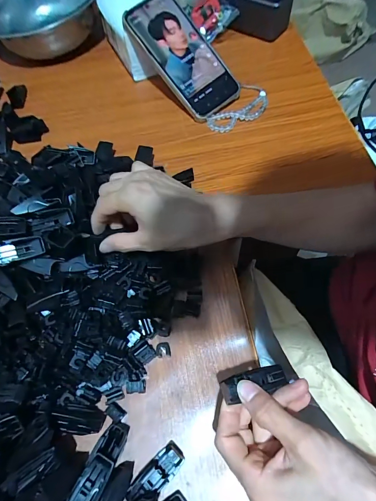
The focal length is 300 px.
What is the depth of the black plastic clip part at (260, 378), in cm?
22.8
